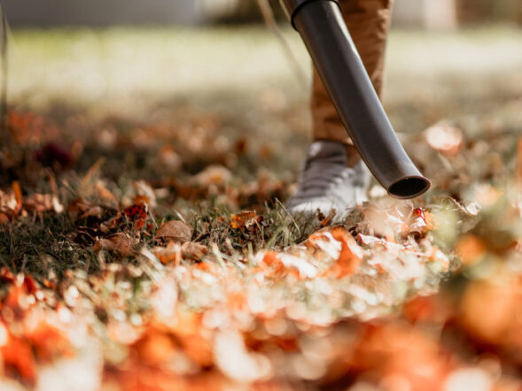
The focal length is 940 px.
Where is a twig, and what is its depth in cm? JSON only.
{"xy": [3, 59], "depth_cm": 177.6}
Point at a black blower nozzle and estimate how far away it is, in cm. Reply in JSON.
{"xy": [341, 66], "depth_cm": 140.0}
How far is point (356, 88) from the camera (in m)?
1.384
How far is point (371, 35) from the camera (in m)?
1.599
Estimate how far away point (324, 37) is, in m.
1.415
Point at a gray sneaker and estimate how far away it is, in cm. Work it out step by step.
Pixel: (330, 181)
Opposite edges: (292, 213), (362, 162)
Span in pixels = sqrt((362 - 292)**2 + (213 - 162)**2) = 87 px
Actual span ~ 14.8 cm
Depth = focal length * actual span / span in pixels = 940 * 14.8 / 87 = 159.9 cm
